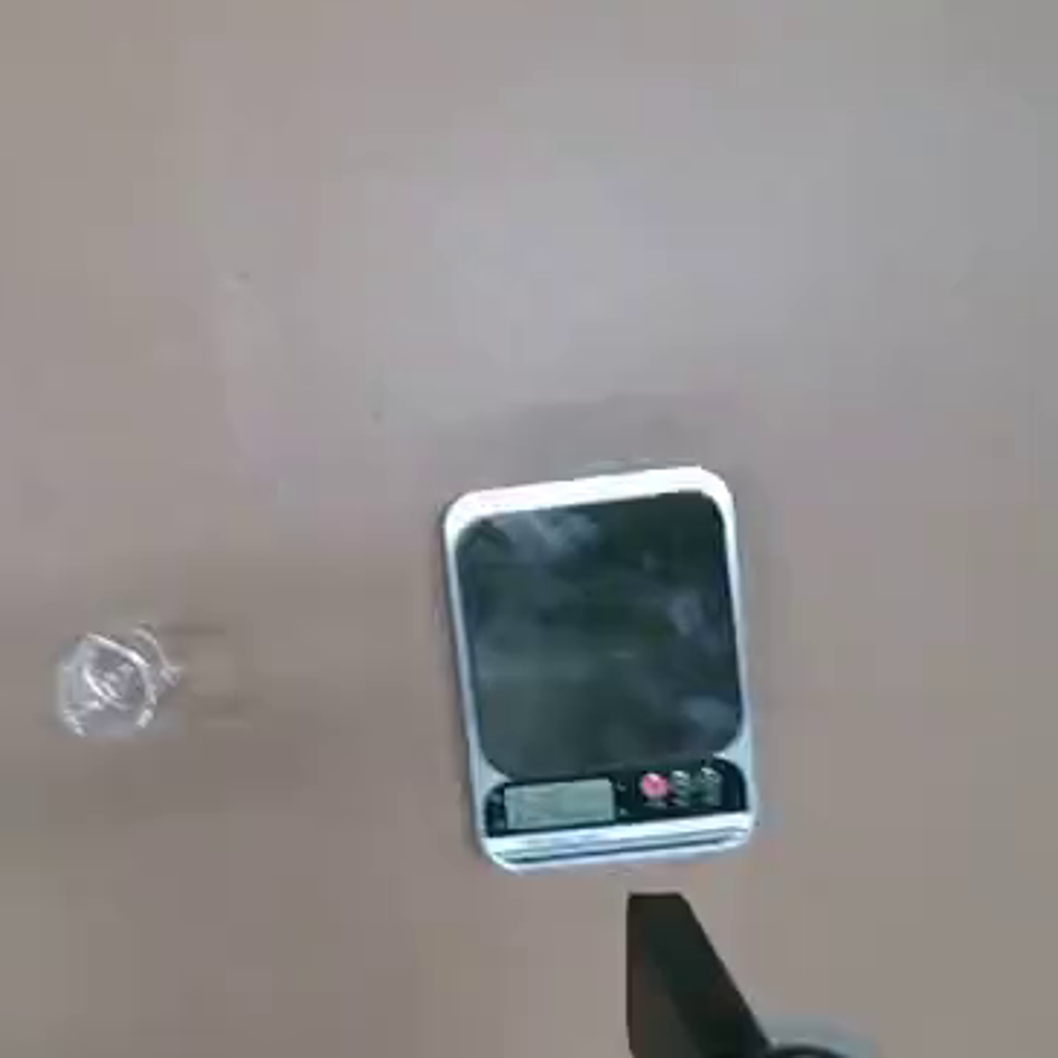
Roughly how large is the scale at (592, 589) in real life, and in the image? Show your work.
Physical size ≈ 20.6 cm
Edge pixels: (585, 478), (617, 859)
Size in pixels = √((617 - 585)² + (859 - 478)²) = 382 px
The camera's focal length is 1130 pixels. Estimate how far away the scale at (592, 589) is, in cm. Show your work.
Distance from the camera = focal length × physical size / size in pixels = 1130 × 20.6 / 382 = 60.9 cm
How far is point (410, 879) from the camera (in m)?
0.620
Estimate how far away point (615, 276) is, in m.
0.583
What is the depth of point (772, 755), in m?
0.606
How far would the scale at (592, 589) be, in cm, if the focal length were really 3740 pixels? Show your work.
Distance from the camera = focal length × physical size / size in pixels = 3740 × 20.6 / 382 = 201.7 cm
